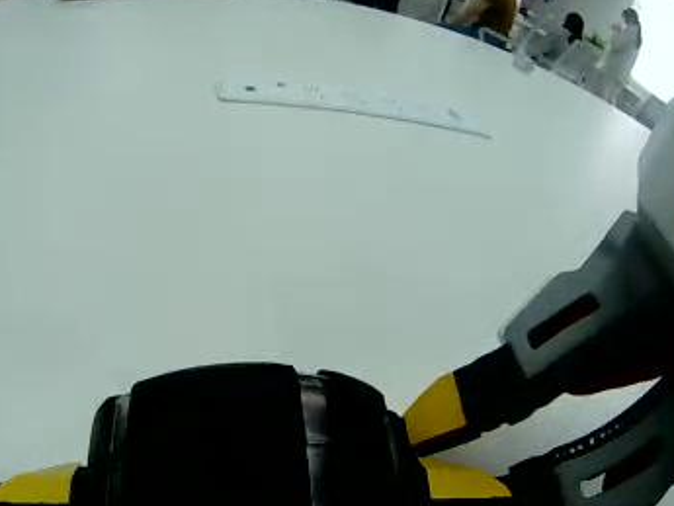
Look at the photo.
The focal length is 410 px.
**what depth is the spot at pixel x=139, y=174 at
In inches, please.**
around 9.3 inches

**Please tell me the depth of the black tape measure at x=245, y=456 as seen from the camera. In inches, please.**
around 2.6 inches

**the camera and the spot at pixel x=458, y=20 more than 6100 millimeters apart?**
nope

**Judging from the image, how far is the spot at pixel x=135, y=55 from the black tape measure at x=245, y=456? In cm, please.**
around 44.0 centimeters

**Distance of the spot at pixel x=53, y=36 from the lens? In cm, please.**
around 38.8 centimeters

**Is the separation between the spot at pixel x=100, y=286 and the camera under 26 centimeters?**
yep

